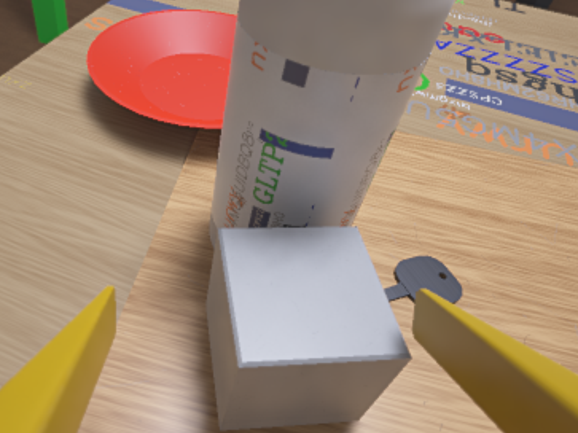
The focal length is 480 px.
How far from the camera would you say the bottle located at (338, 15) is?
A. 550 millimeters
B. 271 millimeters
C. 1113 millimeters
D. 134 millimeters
D.
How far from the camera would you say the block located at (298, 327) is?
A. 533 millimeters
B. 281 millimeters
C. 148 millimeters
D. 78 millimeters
C.
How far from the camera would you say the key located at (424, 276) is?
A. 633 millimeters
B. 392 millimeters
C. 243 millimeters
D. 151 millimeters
C.
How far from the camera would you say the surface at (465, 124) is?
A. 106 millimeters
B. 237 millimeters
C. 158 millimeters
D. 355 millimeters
D.
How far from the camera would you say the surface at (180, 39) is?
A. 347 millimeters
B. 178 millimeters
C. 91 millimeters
A.
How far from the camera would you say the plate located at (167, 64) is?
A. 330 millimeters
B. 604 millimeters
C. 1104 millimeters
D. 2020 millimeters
A.
